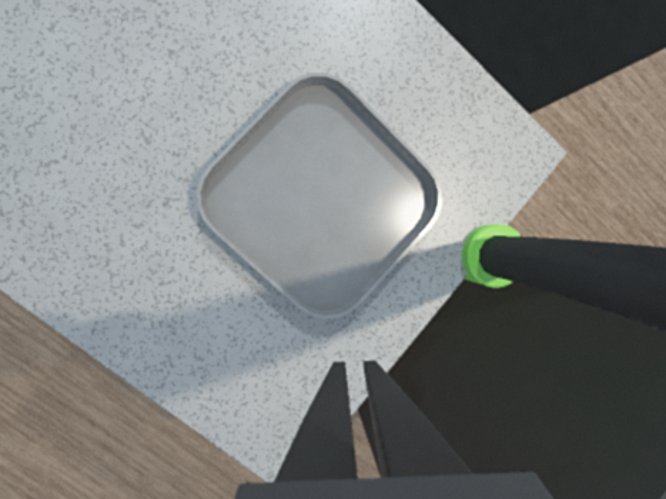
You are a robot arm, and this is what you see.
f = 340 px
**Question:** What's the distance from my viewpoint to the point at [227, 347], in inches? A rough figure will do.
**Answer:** 18 inches.

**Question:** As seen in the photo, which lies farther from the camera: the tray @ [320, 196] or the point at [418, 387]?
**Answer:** The point at [418, 387].

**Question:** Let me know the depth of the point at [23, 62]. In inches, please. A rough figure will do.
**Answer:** 16 inches.

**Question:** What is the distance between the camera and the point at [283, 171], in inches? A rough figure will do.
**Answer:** 18 inches.

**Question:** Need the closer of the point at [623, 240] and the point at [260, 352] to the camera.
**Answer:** The point at [260, 352].

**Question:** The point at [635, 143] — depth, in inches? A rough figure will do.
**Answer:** 54 inches.

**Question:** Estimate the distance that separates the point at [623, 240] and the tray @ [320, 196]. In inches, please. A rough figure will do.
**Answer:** 60 inches.

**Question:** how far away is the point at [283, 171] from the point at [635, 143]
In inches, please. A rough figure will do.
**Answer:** 64 inches.

